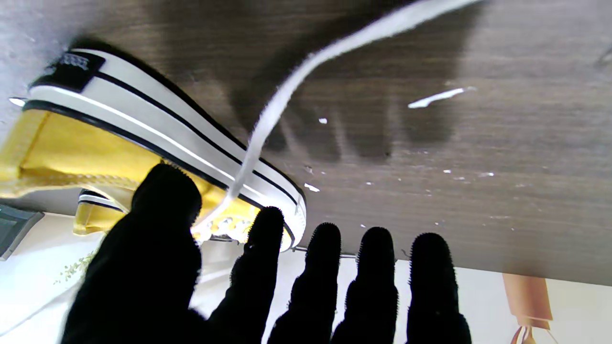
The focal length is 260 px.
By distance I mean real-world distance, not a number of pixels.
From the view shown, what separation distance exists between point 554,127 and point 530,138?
0.037 feet

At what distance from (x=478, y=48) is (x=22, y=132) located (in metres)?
0.171

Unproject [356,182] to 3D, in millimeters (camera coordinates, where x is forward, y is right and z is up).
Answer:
(206, 47, 3)

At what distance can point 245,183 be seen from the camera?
0.545 ft

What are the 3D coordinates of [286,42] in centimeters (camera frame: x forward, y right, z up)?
(9.9, -0.4, 5.4)

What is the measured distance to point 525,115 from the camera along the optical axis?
11.3 cm

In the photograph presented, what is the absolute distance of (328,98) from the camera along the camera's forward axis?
4.85 inches

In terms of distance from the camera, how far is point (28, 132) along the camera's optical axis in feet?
0.328

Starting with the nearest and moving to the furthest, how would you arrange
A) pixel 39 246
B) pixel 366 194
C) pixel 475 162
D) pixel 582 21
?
pixel 582 21
pixel 475 162
pixel 366 194
pixel 39 246

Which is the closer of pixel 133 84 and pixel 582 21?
pixel 582 21

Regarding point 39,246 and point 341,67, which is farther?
point 39,246

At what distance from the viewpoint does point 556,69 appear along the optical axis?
0.089 m

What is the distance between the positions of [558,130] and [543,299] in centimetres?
48.6

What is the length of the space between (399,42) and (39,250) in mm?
799

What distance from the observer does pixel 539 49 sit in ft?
0.276

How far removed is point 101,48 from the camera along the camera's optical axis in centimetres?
11.8

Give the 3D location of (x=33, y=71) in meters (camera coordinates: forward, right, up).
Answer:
(0.146, -0.151, 0.065)

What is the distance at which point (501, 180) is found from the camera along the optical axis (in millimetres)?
170

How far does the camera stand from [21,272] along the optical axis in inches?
21.54

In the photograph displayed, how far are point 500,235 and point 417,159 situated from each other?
0.195m

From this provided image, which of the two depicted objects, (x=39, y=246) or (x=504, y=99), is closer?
(x=504, y=99)

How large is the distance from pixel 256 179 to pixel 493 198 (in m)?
0.179

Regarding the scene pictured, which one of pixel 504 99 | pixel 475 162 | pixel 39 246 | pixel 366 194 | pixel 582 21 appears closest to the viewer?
pixel 582 21
